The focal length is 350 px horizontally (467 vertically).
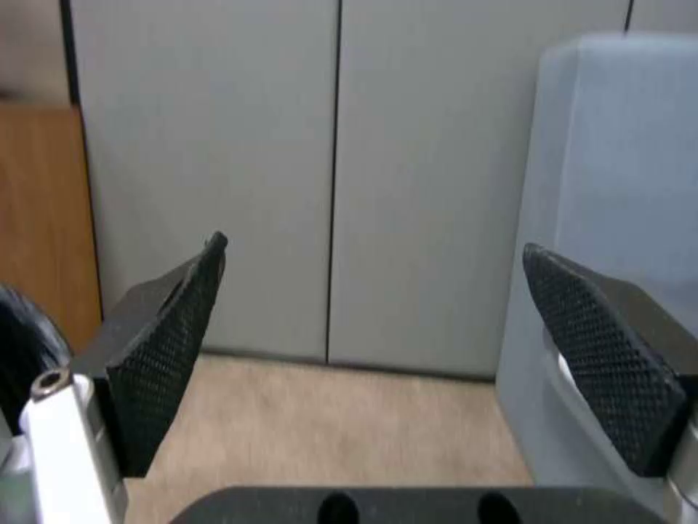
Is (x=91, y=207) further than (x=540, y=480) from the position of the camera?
Yes

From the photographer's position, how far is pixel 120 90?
28.28 inches

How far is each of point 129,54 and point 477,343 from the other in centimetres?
86.8

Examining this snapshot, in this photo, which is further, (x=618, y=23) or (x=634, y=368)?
(x=618, y=23)

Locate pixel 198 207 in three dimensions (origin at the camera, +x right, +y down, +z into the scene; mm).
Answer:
(-329, -98, 762)

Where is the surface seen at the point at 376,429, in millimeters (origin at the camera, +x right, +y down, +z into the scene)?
(52, 234, 678)

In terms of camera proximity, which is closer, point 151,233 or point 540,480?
point 540,480

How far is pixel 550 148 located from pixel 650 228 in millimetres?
173

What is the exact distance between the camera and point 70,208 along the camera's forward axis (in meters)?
0.717

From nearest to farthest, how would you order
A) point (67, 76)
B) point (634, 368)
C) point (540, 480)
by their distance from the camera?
point (634, 368)
point (540, 480)
point (67, 76)

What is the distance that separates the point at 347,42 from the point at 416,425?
57.6 cm

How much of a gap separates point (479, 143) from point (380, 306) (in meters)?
0.328

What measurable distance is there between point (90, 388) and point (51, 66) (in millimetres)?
908

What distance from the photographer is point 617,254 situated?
21.60 inches

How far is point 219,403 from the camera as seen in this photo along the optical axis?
708mm

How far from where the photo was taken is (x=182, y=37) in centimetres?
69.0

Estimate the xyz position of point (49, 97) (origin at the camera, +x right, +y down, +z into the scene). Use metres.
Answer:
(-0.627, -0.267, 0.725)

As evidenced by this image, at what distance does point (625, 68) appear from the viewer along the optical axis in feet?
1.682

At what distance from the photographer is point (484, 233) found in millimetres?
739

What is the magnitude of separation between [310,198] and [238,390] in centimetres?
34.1

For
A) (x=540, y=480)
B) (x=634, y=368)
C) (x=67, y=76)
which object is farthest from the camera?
(x=67, y=76)

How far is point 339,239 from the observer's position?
0.760m

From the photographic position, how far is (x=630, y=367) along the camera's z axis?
77 mm
